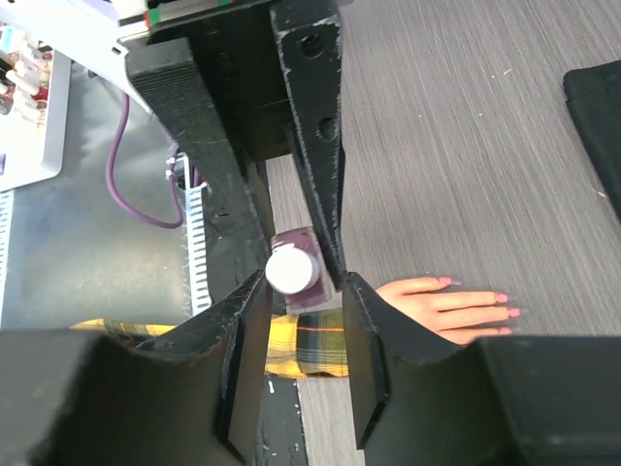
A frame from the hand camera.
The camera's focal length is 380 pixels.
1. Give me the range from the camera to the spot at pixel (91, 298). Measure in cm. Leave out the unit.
55.2
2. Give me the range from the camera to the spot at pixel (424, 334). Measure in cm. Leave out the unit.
8.2
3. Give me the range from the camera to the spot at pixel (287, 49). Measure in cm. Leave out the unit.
12.1
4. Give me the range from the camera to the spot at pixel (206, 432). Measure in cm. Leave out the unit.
6.6
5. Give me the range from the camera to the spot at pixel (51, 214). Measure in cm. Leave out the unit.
62.0
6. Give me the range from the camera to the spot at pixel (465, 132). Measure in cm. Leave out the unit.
46.5
